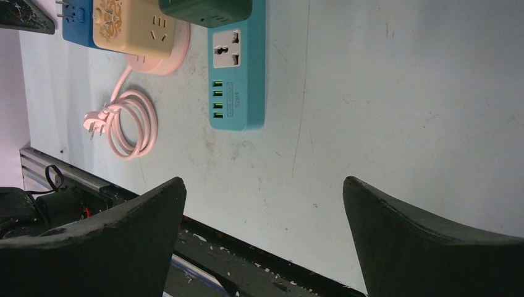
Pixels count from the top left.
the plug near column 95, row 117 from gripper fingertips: 364 millimeters
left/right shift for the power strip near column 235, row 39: 26 millimeters to the left
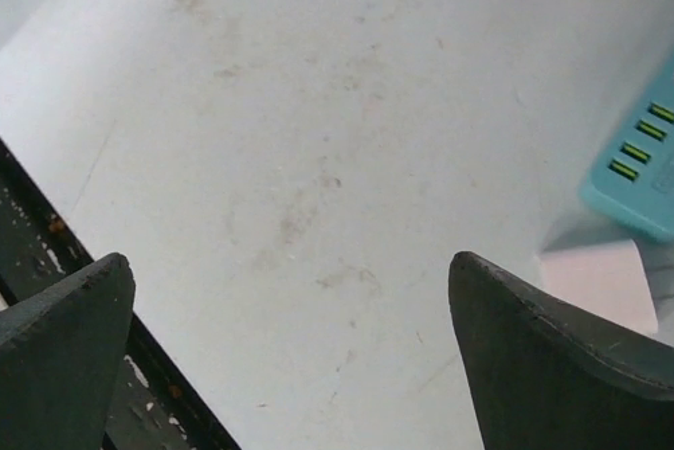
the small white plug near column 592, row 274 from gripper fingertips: 174 millimeters
